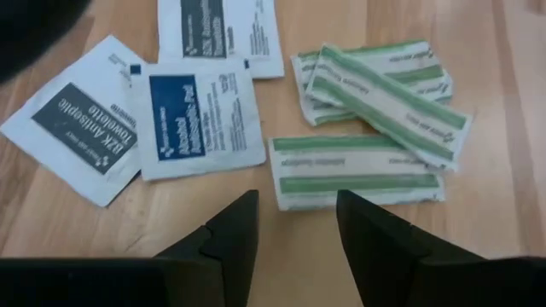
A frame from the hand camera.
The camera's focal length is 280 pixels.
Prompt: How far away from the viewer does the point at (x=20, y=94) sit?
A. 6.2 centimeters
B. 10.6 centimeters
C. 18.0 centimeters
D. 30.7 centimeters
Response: B. 10.6 centimeters

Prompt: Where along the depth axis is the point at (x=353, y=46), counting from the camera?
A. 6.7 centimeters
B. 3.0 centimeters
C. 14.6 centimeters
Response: C. 14.6 centimeters

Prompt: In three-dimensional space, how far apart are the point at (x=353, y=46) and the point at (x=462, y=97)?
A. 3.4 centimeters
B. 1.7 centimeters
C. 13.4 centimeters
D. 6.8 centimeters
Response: D. 6.8 centimeters

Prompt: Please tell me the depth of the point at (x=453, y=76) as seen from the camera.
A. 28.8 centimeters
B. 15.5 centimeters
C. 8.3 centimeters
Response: B. 15.5 centimeters

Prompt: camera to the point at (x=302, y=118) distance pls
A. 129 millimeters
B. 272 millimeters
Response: A. 129 millimeters

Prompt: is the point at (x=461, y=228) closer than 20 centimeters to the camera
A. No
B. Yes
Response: B. Yes

